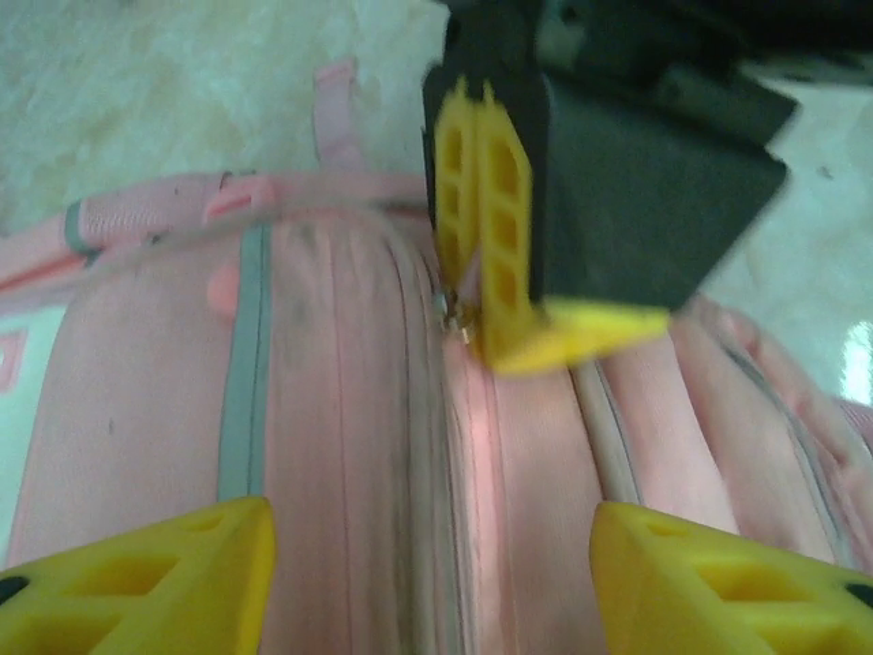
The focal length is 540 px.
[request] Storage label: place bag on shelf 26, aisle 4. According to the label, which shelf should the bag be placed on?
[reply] The bag should be placed on shelf 26.
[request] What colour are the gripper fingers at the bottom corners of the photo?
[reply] They are yellow.
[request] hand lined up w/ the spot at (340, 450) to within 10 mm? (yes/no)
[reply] no
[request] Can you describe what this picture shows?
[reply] A black and yellow robotic gripper is holding a zip pull on a pink bag with grey trim, which rests on a pale, shiny surface, while two more gripper fingers show at the bottom.
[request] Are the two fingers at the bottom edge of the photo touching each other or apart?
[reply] Apart, with a gap between them.
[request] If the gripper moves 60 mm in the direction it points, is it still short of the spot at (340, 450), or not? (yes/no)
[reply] no
